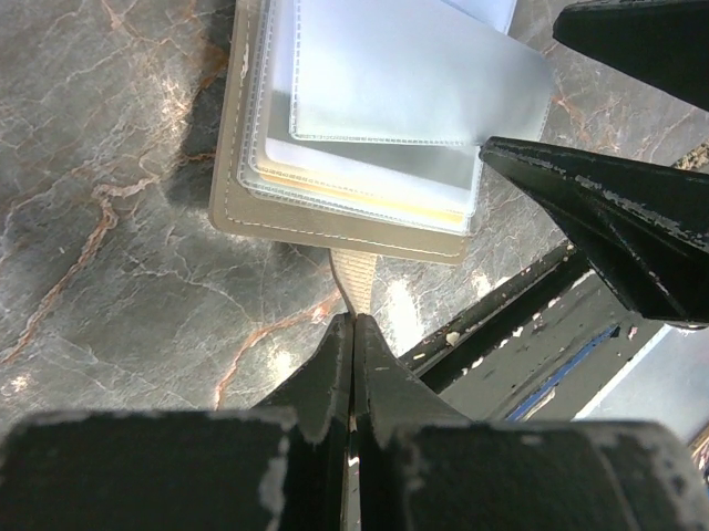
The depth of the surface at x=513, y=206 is 0.23 m.
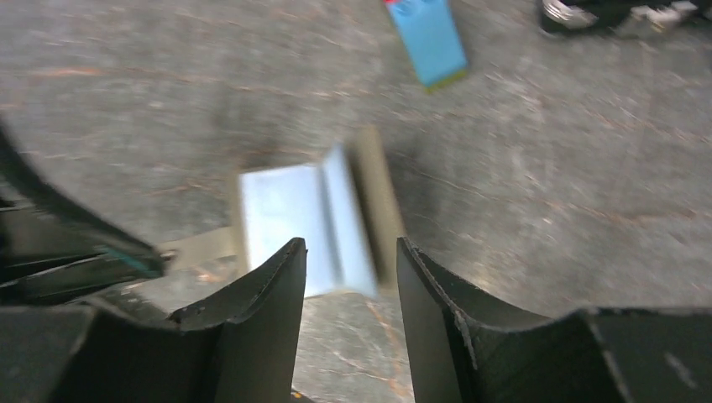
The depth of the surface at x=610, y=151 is 0.24 m.
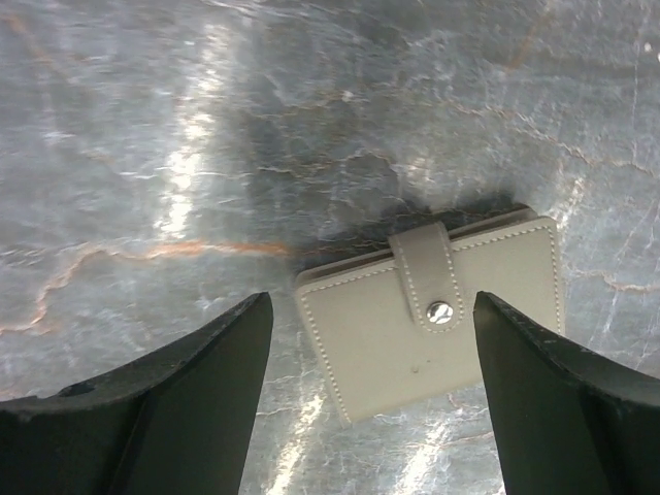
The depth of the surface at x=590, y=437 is 0.07 m.
